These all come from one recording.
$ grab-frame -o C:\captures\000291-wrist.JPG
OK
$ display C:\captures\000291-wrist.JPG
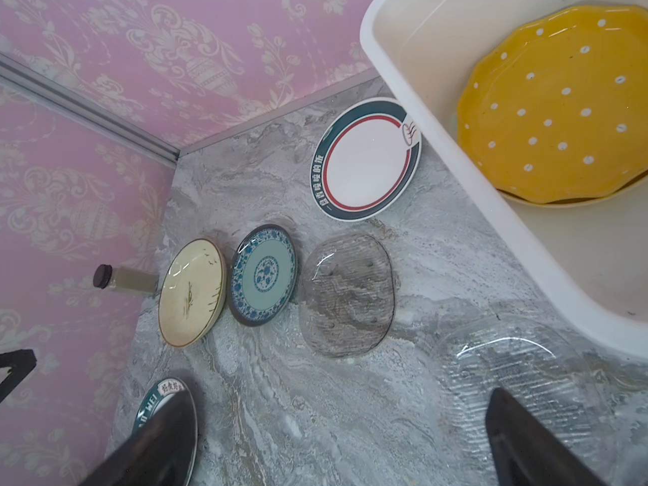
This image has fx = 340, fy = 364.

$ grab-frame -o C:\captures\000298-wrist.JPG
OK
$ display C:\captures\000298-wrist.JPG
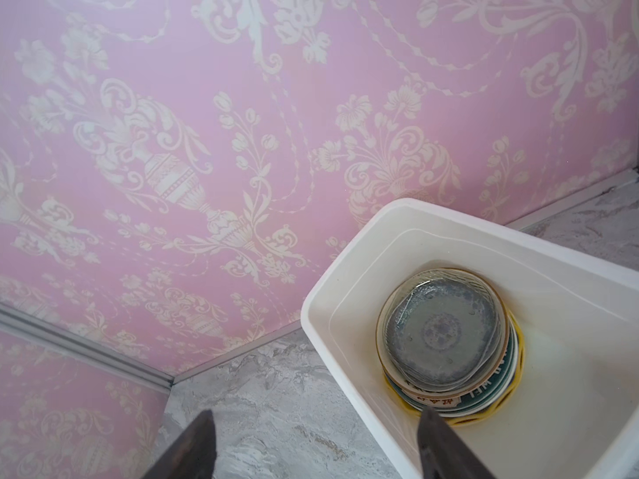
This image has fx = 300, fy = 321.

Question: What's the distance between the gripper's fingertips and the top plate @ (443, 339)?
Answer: 36.7 centimetres.

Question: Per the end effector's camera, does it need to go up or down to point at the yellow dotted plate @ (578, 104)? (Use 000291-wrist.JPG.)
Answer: Up.

